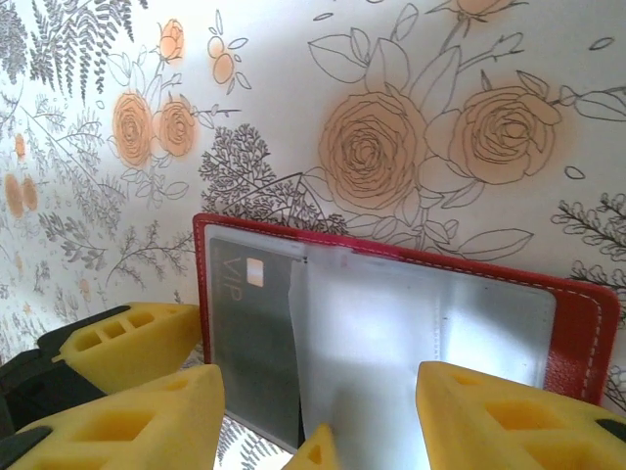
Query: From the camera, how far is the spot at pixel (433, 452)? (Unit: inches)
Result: 3.3 inches or so.
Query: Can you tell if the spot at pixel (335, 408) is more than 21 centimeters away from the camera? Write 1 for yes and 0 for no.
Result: 0
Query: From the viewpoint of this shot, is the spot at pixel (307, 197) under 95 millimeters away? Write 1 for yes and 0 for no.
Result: 0
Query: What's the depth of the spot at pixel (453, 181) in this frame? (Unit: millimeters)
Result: 114 millimeters, roughly.
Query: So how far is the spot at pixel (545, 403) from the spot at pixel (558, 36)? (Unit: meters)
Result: It's about 0.085 meters.
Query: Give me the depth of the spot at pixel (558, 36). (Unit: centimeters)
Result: 9.3 centimeters, roughly.
